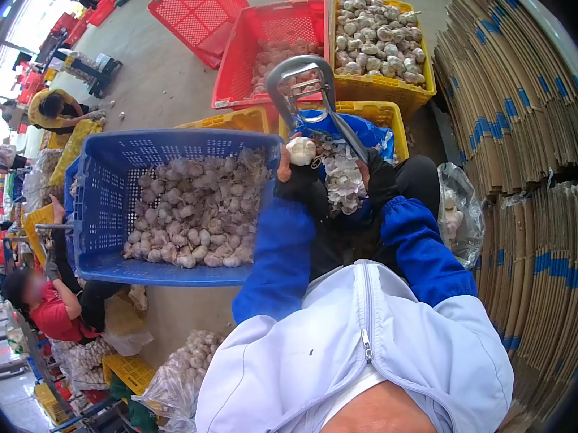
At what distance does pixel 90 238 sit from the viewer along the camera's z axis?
418 millimetres

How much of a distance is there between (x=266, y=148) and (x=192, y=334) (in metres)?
0.972

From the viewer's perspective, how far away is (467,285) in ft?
0.882

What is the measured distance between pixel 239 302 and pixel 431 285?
1.080 feet

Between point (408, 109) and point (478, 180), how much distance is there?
40.2cm

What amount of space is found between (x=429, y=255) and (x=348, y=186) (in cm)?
26.3

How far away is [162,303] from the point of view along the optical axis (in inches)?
43.53

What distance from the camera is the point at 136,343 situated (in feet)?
3.231

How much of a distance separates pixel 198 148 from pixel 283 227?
1.348 feet

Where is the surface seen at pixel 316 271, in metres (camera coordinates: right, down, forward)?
(0.062, 0.124, 0.493)

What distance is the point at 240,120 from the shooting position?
2.370 ft

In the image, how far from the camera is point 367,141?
0.523 meters

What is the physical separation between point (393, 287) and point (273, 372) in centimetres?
22.3

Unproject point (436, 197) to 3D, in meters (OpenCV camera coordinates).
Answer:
(0.344, -0.043, 0.434)

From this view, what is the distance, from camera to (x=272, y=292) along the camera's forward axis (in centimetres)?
35.2

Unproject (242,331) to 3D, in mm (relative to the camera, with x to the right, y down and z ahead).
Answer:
(-63, 161, 275)

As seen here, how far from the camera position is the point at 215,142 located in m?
0.581

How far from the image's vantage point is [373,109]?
2.019 feet
